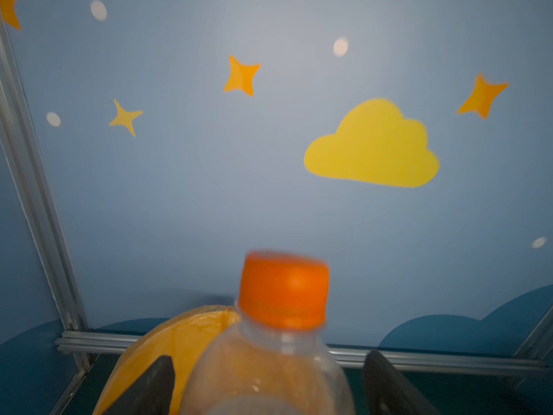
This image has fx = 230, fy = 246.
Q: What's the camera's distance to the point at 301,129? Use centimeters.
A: Close to 38.6 centimeters.
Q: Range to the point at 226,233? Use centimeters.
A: The point at 226,233 sits about 45.6 centimeters away.
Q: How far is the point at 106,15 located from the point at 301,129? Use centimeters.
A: Straight line: 29.7 centimeters.
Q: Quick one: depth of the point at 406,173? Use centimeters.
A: 42.4 centimeters.
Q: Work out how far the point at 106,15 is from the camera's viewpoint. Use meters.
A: About 0.311 meters.
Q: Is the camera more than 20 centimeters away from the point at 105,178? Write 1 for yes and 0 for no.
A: 1
